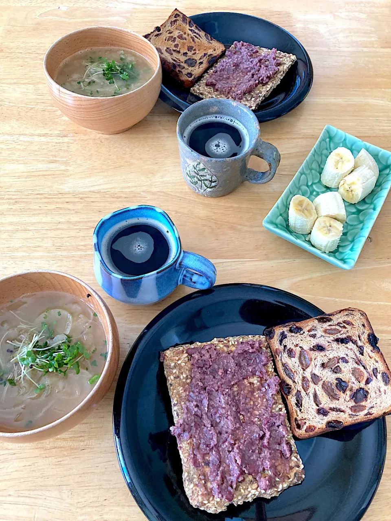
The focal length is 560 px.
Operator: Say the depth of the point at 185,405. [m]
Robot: It's about 0.514 m away.
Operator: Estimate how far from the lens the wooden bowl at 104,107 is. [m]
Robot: Around 0.619 m.
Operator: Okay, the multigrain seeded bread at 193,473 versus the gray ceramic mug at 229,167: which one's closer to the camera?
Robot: The multigrain seeded bread is nearer.
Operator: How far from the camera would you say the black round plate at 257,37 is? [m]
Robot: It's about 0.769 m away.
